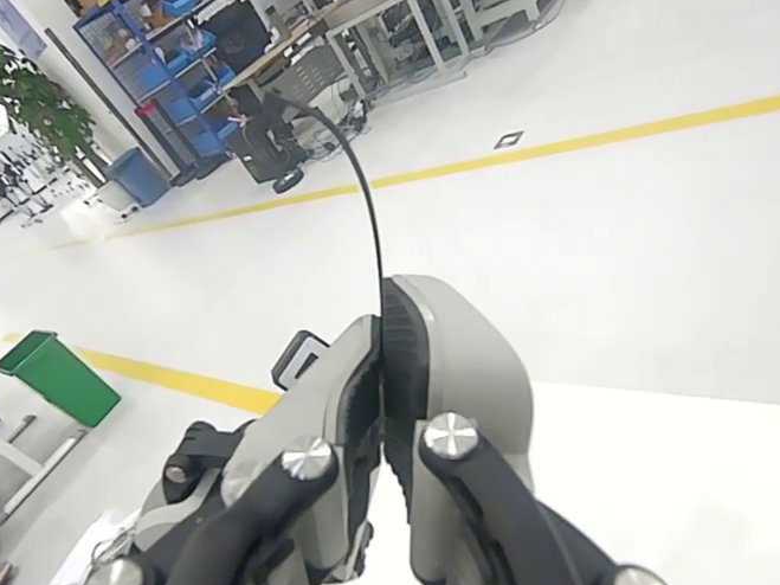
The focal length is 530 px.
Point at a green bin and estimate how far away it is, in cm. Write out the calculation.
Pixel: (39, 361)
Edges: (16, 343), (99, 421)
Apparent size = sqrt((99 - 16)^2 + (421 - 343)^2) = 114 px
Physical size: about 52.5 cm
Depth = focal length * physical size / apparent size = 530 * 52.5 / 114 = 244.1 cm
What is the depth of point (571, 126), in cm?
237.4
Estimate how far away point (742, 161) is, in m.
1.659
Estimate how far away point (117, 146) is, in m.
5.832
